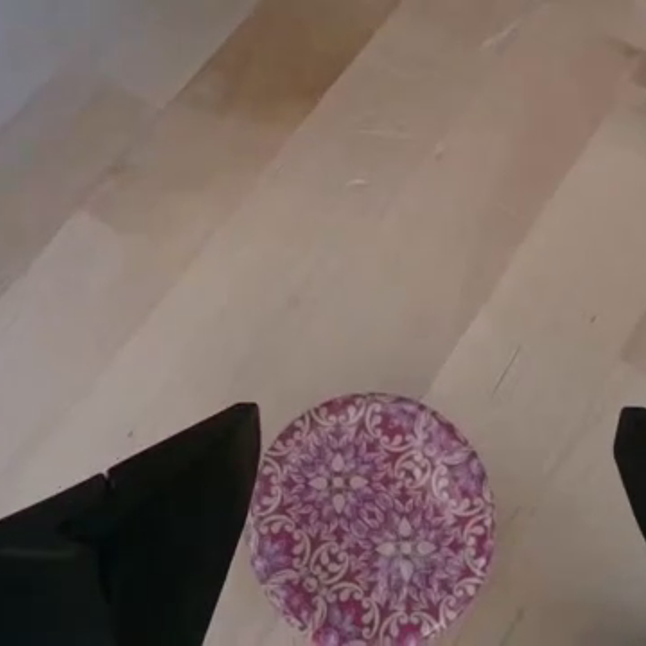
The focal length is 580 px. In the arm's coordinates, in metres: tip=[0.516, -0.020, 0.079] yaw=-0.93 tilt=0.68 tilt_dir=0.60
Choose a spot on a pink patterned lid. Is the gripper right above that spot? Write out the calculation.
Pink patterned lid: pixel (368, 521)
Spot straight below the gripper: (418, 456)
Error right in the image ≈ -0.013 m
Error up in the image ≈ -0.015 m
Image right, in the arm's axes = (cos(yaw), sin(yaw)) = (cos(-0.93), sin(-0.93)) = (0.598, -0.802)
Image up, in the arm's axes = (-sin(yaw), cos(yaw)) = (0.802, 0.598)
Move = error right × image right + error up × image up = -0.013 × (0.598, -0.802) + (-0.015) × (0.802, 0.598) = (-0.020, 0.001) m
Target = tip + move = (0.516, -0.020) + (-0.020, 0.001) = (0.496, -0.019) m
Distance to move = √((-0.020)² + 0.001²) = 0.02002 m
Lined up (within 0.02 m)? 0.02002 ≥ 0.02, so no
